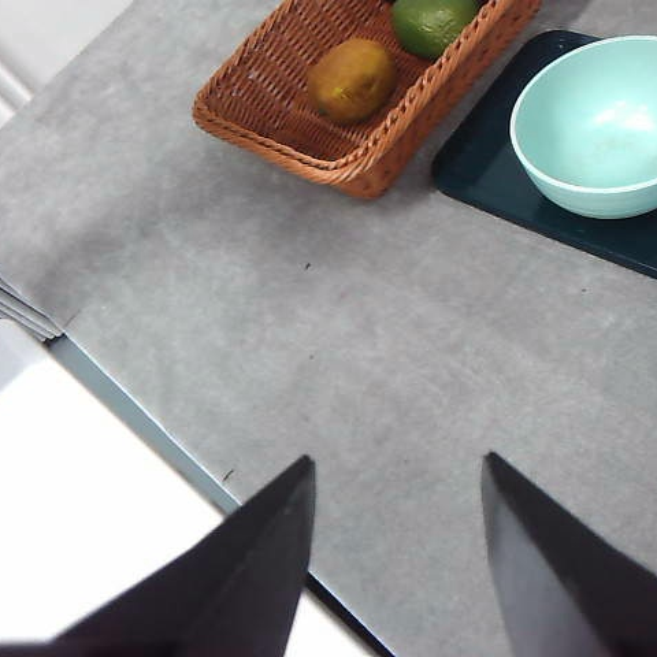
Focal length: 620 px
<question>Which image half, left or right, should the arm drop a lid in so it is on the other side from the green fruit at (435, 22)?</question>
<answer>left</answer>
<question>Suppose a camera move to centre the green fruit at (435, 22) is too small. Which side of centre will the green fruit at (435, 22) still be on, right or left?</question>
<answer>right</answer>
